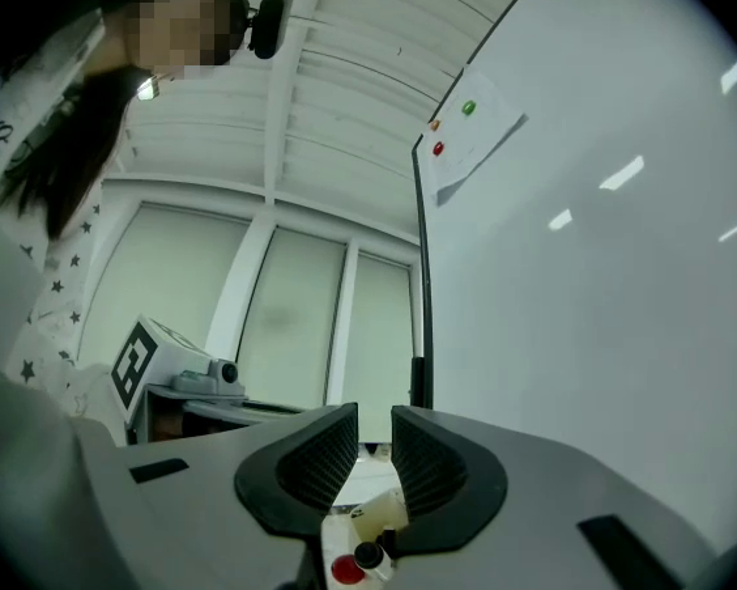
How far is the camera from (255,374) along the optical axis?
4.611ft

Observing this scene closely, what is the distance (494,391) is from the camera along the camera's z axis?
0.15m

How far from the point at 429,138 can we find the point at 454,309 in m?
0.42

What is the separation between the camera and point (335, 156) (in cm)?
148.9

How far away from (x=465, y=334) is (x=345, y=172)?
1.84m

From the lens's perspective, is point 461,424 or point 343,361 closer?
point 461,424

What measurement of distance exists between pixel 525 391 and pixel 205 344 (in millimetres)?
1922

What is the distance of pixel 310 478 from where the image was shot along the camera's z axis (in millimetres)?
61

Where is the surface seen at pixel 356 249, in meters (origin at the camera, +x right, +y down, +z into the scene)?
(-0.125, -0.458, 1.949)

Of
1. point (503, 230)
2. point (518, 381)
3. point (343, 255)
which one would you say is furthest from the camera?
point (343, 255)

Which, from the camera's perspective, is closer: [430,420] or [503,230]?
[430,420]

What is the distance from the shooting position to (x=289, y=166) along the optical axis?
5.167ft

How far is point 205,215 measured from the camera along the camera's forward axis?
5.405 ft

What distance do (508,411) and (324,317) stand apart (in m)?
1.68

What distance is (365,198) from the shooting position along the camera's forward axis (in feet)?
5.96

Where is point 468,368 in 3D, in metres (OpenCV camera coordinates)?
(0.103, 0.075, 0.182)

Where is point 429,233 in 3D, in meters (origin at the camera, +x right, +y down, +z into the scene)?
(0.100, -0.103, 0.313)

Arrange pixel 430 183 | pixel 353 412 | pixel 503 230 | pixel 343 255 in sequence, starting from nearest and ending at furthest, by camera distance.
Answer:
pixel 353 412 → pixel 503 230 → pixel 430 183 → pixel 343 255

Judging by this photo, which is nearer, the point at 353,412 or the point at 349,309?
the point at 353,412

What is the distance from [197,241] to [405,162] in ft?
6.71

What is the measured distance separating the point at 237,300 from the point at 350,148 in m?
1.53

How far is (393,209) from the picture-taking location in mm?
1904

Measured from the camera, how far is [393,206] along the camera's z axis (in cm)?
186.2
